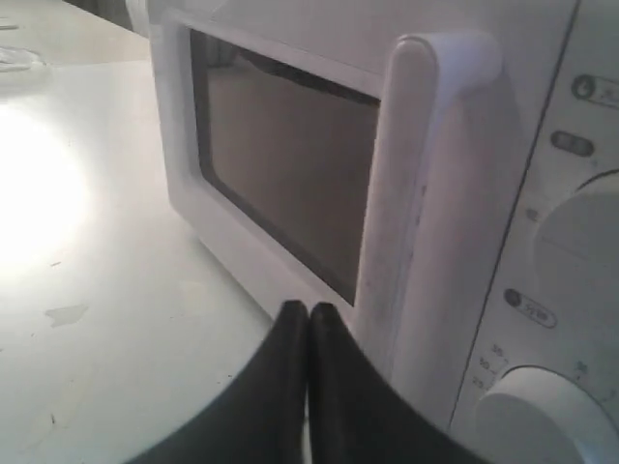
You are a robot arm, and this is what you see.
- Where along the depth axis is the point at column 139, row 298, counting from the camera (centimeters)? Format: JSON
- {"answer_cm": 37.5}
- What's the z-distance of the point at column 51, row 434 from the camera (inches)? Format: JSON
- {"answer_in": 10.7}
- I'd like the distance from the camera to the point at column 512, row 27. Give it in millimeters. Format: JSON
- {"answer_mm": 134}
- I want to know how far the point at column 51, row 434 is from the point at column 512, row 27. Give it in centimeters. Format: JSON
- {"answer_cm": 30.3}
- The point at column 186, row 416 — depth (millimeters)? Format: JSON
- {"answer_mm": 284}
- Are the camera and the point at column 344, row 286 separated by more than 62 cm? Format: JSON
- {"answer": false}
